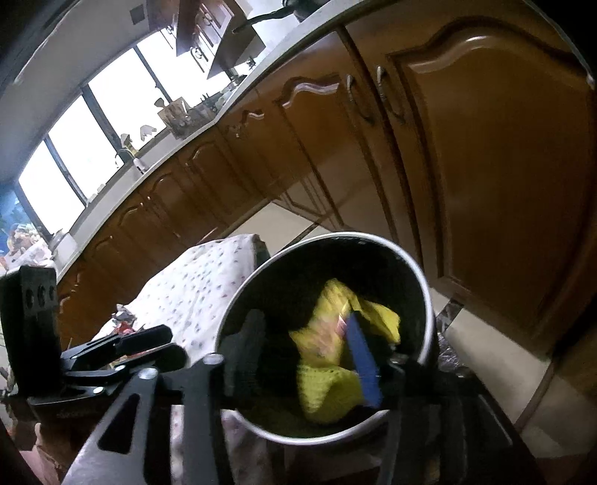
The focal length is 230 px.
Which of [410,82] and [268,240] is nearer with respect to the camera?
[410,82]

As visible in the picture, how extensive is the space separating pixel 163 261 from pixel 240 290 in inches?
62.39

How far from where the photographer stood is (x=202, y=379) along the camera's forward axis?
0.212 ft

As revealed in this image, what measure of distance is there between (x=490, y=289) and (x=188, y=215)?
5.549 feet

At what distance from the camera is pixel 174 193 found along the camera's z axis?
137.2 cm

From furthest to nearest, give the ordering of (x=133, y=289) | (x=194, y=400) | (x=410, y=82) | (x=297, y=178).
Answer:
1. (x=133, y=289)
2. (x=297, y=178)
3. (x=410, y=82)
4. (x=194, y=400)

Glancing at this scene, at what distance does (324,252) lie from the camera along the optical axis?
253mm

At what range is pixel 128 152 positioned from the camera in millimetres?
1464

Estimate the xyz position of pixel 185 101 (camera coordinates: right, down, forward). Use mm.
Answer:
(-1009, -1328, 1442)

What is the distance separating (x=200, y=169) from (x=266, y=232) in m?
0.657

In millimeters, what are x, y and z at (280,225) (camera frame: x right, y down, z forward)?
(-141, -194, 1414)

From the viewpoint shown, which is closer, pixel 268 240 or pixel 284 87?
pixel 284 87

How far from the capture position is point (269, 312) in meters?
0.265

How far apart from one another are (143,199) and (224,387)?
167.3 centimetres

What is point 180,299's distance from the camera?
371mm

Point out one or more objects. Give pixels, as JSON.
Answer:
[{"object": "blurred yellow wrapper", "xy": [336, 336]}]

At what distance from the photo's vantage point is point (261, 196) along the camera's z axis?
1694mm

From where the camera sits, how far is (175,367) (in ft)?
0.412
